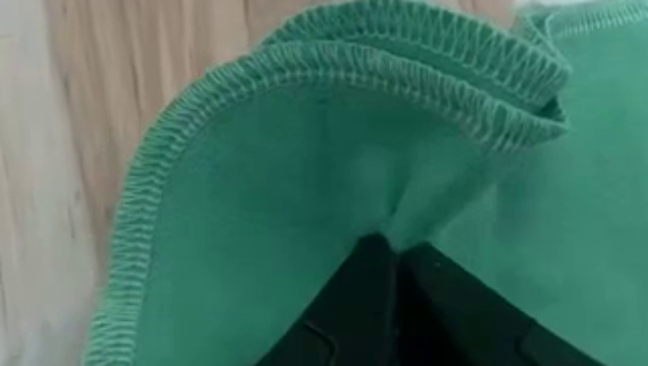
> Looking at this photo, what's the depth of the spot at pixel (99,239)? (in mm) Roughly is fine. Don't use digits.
one hundred thirteen millimetres
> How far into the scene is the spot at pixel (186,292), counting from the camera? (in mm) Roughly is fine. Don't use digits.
one hundred five millimetres
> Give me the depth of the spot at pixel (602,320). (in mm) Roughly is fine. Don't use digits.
one hundred twenty-five millimetres
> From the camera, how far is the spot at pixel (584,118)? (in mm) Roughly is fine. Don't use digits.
one hundred thirty-eight millimetres
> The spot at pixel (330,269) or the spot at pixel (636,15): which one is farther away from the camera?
the spot at pixel (636,15)
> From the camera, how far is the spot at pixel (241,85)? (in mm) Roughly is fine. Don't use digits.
one hundred millimetres
